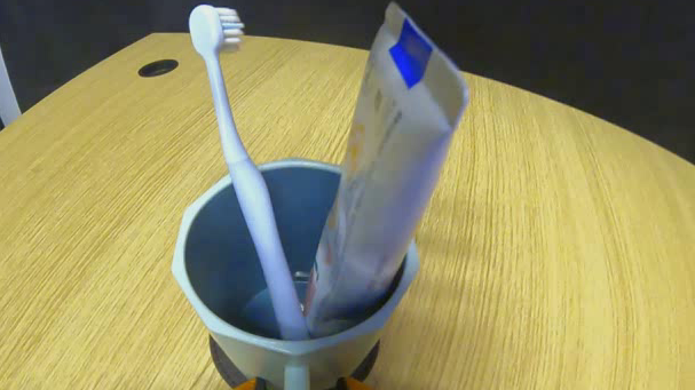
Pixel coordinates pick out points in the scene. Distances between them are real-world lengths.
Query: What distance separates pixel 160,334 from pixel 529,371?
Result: 21.1 centimeters
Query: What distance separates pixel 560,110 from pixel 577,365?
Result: 35.4 centimeters
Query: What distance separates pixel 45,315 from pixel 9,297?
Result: 4.5 centimeters
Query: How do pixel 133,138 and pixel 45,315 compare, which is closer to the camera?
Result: pixel 45,315
